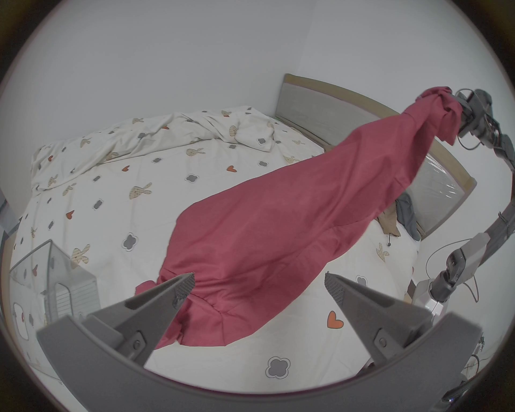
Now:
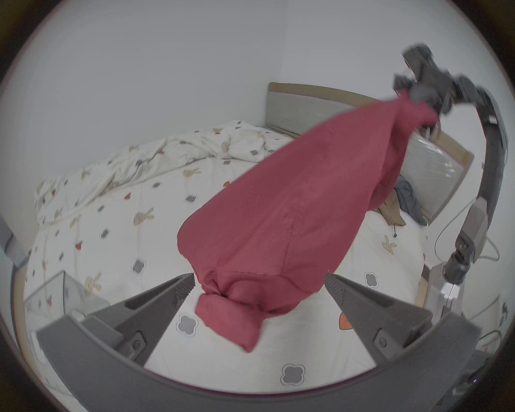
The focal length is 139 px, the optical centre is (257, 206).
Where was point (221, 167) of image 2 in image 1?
[226, 150]
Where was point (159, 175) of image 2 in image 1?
[161, 151]
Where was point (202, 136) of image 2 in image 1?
[210, 117]
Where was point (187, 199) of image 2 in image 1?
[188, 178]
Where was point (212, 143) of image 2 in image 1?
[219, 125]
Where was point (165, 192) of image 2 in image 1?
[165, 168]
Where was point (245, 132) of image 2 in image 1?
[255, 119]
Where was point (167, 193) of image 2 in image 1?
[168, 169]
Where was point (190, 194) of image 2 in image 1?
[191, 173]
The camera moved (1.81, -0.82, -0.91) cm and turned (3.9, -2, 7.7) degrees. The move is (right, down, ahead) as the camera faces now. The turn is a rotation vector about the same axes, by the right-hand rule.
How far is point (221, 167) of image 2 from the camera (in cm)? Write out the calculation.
Match in image 1: (226, 150)
Lens distortion: small
Without the rotation = (226, 150) rotated by (-3.9, 2, -7.7) degrees = (225, 165)
Shift in x = 225 - 221 = 4 px, too small to triangulate
Depth by eye: about 62.2 cm
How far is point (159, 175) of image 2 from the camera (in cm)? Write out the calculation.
Match in image 1: (161, 151)
Lens distortion: too large to triangulate
Depth by eye: about 56.4 cm
